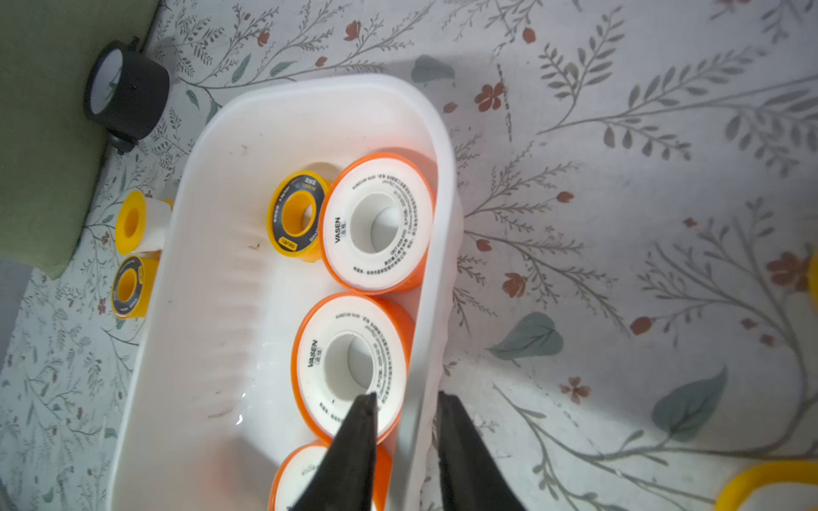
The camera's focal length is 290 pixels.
Q: To approach the yellow spool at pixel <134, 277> from its side facing toward the gripper, should you come in from the right or left, in the camera's view?
A: right
Q: Which direction in the camera image, right or left, would you advise sending the gripper so it ends up farther from the yellow spool?
A: right
Q: Left or right: which direction should I push the glossy white plastic storage box at pixel <211, 430> to widen its gap from the photo's centre line?
A: left
